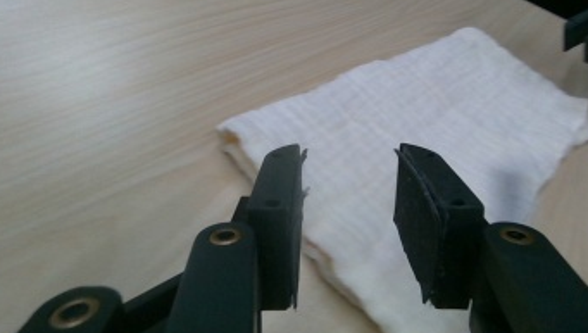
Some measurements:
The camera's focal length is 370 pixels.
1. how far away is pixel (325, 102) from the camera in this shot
Pixel (325, 102) has a depth from the camera of 241 mm.
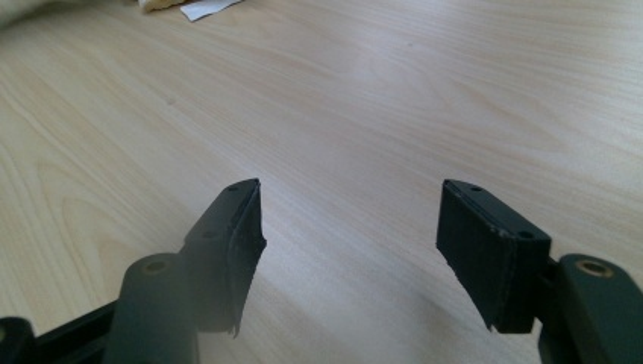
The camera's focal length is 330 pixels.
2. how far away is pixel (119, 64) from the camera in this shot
Pixel (119, 64) has a depth from the camera of 247 mm.
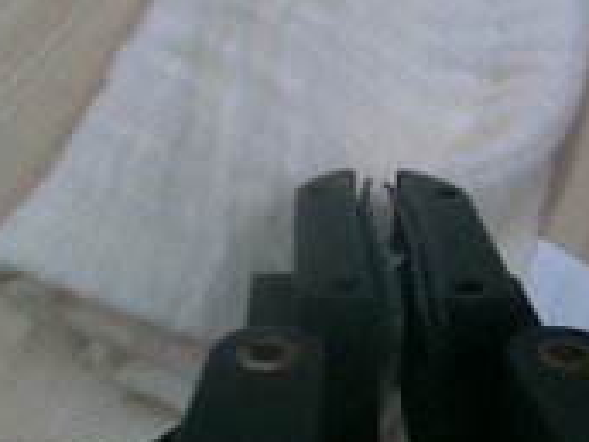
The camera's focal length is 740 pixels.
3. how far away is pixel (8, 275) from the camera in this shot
Pixel (8, 275) has a depth from the camera of 114 mm.
